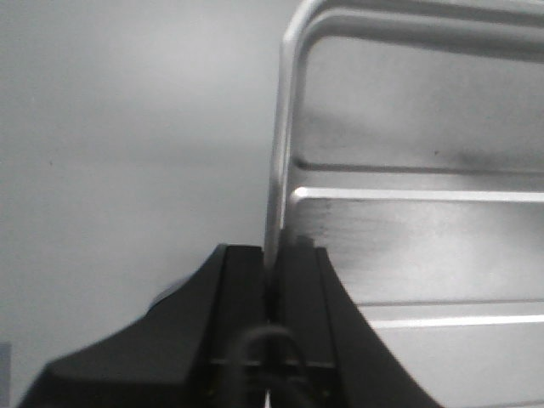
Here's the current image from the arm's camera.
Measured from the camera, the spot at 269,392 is 7.8 cm away.
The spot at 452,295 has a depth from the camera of 17.2 cm.
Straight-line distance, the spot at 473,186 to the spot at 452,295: 4.6 cm.
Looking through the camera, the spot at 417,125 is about 15.0 cm away.
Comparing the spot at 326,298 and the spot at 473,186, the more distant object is the spot at 473,186.
